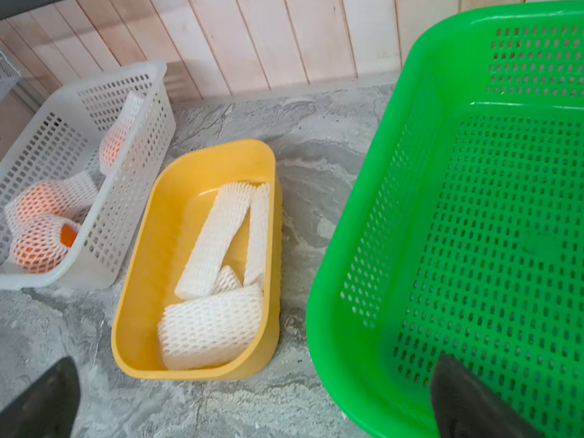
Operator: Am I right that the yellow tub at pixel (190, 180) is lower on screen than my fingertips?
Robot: No.
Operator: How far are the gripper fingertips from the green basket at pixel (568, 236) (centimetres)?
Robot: Around 33.5 centimetres, I'd say.
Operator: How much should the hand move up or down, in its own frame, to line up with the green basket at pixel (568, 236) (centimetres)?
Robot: Move 9.6 centimetres down.
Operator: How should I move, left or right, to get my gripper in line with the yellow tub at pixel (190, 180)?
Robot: My answer: left.
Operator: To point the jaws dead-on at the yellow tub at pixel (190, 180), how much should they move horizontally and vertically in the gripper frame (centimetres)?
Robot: Move 9.4 centimetres left and 14.0 centimetres down.
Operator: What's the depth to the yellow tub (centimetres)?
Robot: Its depth is about 48.6 centimetres.
